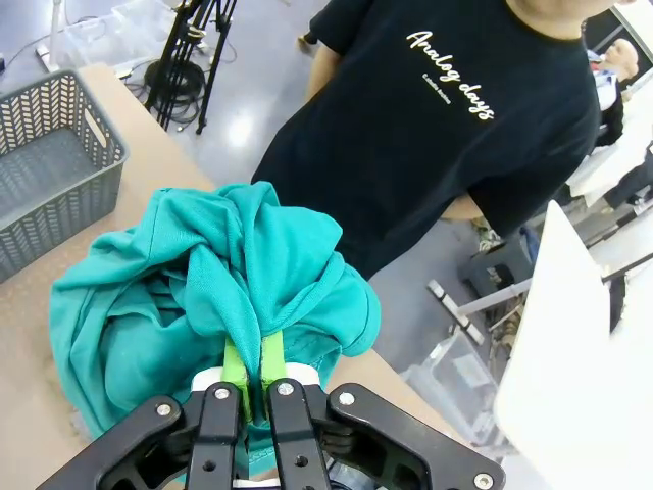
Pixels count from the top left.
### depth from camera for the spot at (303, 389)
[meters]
around 0.102 meters

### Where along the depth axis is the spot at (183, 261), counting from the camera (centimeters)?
around 14.7 centimeters

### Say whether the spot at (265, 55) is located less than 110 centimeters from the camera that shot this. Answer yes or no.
no

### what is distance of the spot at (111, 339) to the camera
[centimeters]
around 14.1 centimeters

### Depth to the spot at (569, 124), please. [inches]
around 14.4 inches

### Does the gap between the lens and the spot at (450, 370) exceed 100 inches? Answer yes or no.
no

